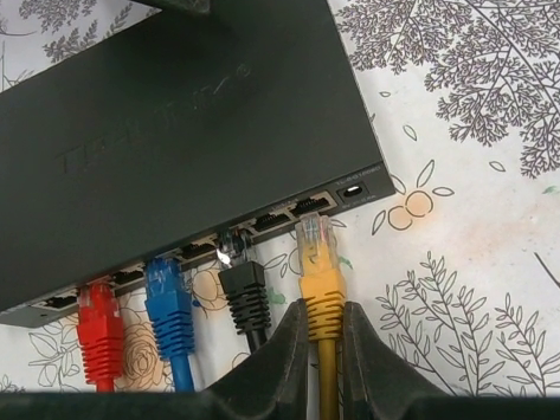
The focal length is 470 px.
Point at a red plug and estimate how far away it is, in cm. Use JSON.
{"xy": [101, 325], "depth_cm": 16.3}
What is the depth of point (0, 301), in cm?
16.9
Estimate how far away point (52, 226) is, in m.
0.17
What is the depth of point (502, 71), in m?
0.16
